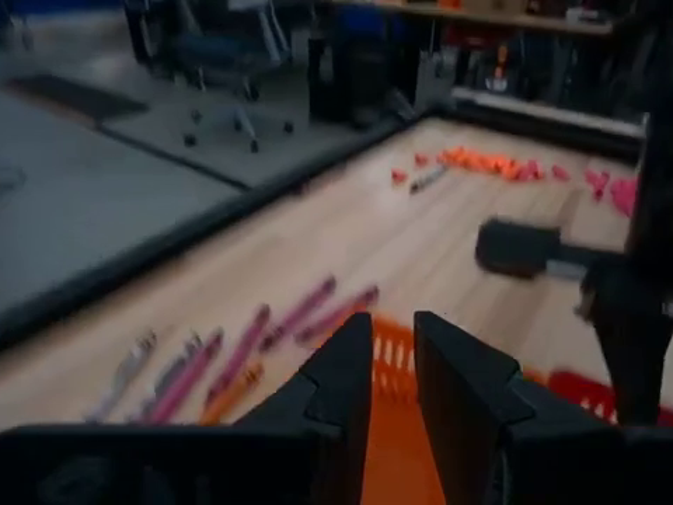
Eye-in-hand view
Prompt: Tell me the distance from the camera to the point at (x=100, y=466). Report lengths in millimetres. Leave out the unit.
Response: 35

Prompt: Next, the distance between the point at (x=564, y=140) and the point at (x=48, y=138). Report lengths in millimetres. Leave out the unit.
Response: 3116

Prompt: whats closer to the camera the point at (x=564, y=140) or the point at (x=461, y=219)
Response: point at (x=461, y=219)

Prompt: Estimate how far from the lens the point at (x=48, y=138) is. Report lengths in millimetres. Leave out the unit.
Response: 2868

